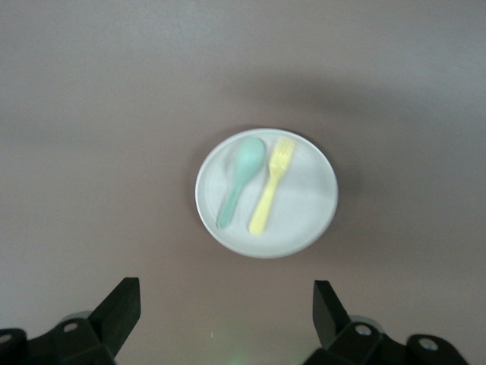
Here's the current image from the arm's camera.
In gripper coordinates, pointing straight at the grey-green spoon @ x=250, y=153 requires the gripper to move up.
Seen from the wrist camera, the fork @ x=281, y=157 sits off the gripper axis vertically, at 3.1 in up.
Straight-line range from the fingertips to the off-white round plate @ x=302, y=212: 12.0 in.
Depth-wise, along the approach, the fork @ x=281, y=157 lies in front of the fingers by 10.1 in.
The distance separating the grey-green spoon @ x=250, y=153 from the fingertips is 10.1 in.
